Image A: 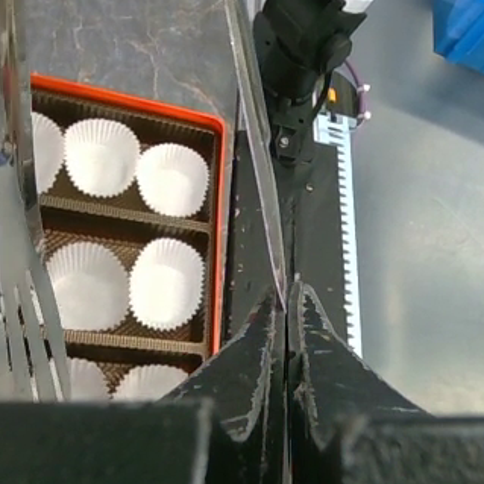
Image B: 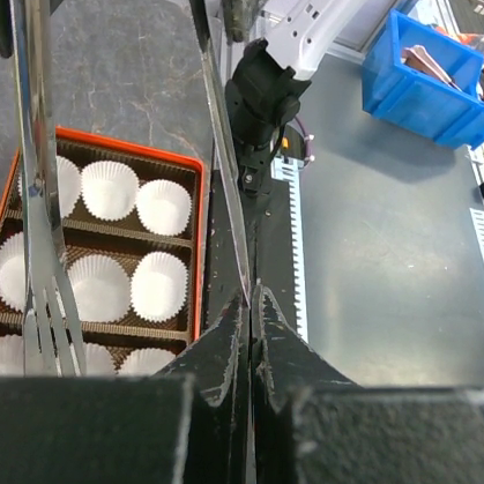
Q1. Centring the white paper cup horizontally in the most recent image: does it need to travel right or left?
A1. right

